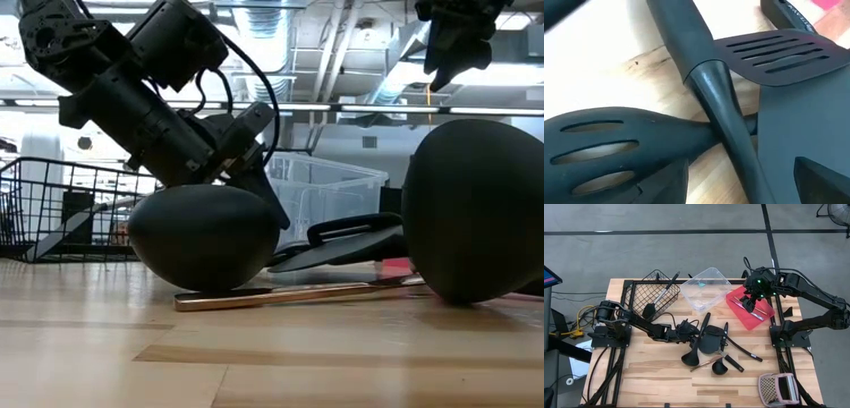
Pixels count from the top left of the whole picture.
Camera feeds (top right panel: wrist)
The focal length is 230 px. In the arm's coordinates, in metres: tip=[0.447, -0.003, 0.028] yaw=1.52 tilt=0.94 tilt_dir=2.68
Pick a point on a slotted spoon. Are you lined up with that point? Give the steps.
Slotted spoon: at (590, 147)
Spot straight below the gripper: (711, 185)
Offset right in the picture ≈ -0.069 m
Offset up in the picture ≈ 0.009 m
Picture right, in the arm's axes = (cos(yaw), sin(yaw)) = (cos(1.52), sin(1.52)) = (0.051, 0.999)
Picture up, in the arm's axes = (-sin(yaw), cos(yaw)) = (-0.999, 0.051)
Move = offset right · picture right + offset up · picture up = -0.069 · (0.051, 0.999) + 0.009 · (-0.999, 0.051) = (-0.013, -0.068) m
Goal = tip + move = (0.447, -0.003) + (-0.013, -0.068) = (0.434, -0.071) m
Length of the move = √((-0.013)² + (-0.068)²) = 0.069 m
Lined up (within 0.02 m)? 0.069 ≥ 0.02, so no
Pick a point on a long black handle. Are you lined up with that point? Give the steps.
Long black handle: at (726, 126)
Spot straight below the gripper: (711, 185)
Offset right in the picture ≈ -0.006 m (as if seen from straight overhead; perspective puts the point's pixel right of the landing spot)
Offset up in the picture ≈ 0.025 m
Picture right, in the arm's axes = (cos(yaw), sin(yaw)) = (cos(1.52), sin(1.52)) = (0.051, 0.999)
Picture up, in the arm's axes = (-sin(yaw), cos(yaw)) = (-0.999, 0.051)
Move = offset right · picture right + offset up · picture up = -0.006 · (0.051, 0.999) + 0.025 · (-0.999, 0.051) = (-0.025, -0.005) m
Goal = tip + move = (0.447, -0.003) + (-0.025, -0.005) = (0.422, -0.008) m
Length of the move = √((-0.025)² + (-0.005)²) = 0.025 m
Lined up (within 0.02 m)? 0.025 ≥ 0.02, so no
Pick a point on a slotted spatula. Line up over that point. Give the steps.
Slotted spatula: at (785, 57)
Spot straight below the gripper: (711, 185)
Offset right in the picture ≈ 0.030 m
Offset up in the picture ≈ 0.078 m
Picture right, in the arm's axes = (cos(yaw), sin(yaw)) = (cos(1.52), sin(1.52)) = (0.051, 0.999)
Picture up, in the arm's axes = (-sin(yaw), cos(yaw)) = (-0.999, 0.051)
Move = offset right · picture right + offset up · picture up = 0.030 · (0.051, 0.999) + 0.078 · (-0.999, 0.051) = (-0.076, 0.034) m
Goal = tip + move = (0.447, -0.003) + (-0.076, 0.034) = (0.371, 0.031) m
Length of the move = √((-0.076)² + 0.034²) = 0.083 m
Lined up before moving (within 0.02 m)? 0.083 ≥ 0.02, so no
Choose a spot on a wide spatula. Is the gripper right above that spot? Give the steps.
Wide spatula: at (828, 134)
Spot straight below the gripper: (711, 185)
Offset right in the picture ≈ 0.065 m
Offset up in the picture ≈ 0.032 m
Picture right, in the arm's axes = (cos(yaw), sin(yaw)) = (cos(1.52), sin(1.52)) = (0.051, 0.999)
Picture up, in the arm's axes = (-sin(yaw), cos(yaw)) = (-0.999, 0.051)
Move = offset right · picture right + offset up · picture up = 0.065 · (0.051, 0.999) + 0.032 · (-0.999, 0.051) = (-0.029, 0.067) m
Goal = tip + move = (0.447, -0.003) + (-0.029, 0.067) = (0.418, 0.064) m
Length of the move = √((-0.029)² + 0.067²) = 0.073 m
Lined up (within 0.02 m)? 0.073 ≥ 0.02, so no
